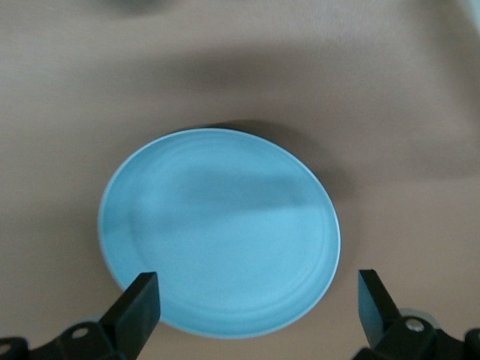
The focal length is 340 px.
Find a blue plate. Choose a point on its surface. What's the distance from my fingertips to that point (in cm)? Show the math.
Where the fingertips would meet: at (259, 274), depth: about 16.4 cm
Blue plate: at (212, 209), depth: about 29.4 cm
Forward = object depth - fingertip depth = 29.4 - 16.4 = 13.0 cm
Right of the fingertips: about -4.9 cm
Down from the fingertips: about -1.0 cm
Straight-line distance = sqrt(forward^2 + right^2 + down^2) = sqrt(13.0^2 + (-4.9)^2 + (-1.0)^2) = 13.9 cm
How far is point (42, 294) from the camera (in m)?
0.327
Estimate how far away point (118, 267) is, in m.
0.296
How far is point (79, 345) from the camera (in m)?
0.097
